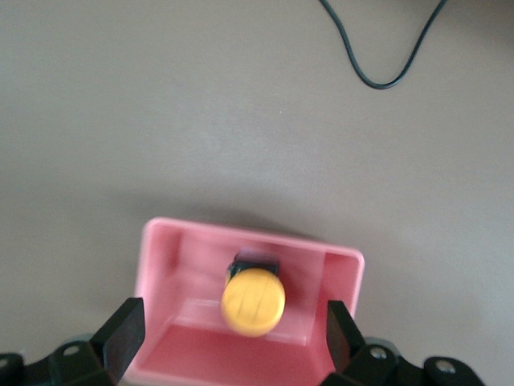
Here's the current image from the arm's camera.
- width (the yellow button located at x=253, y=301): 3.9 centimetres
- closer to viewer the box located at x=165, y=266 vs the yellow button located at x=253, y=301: the yellow button
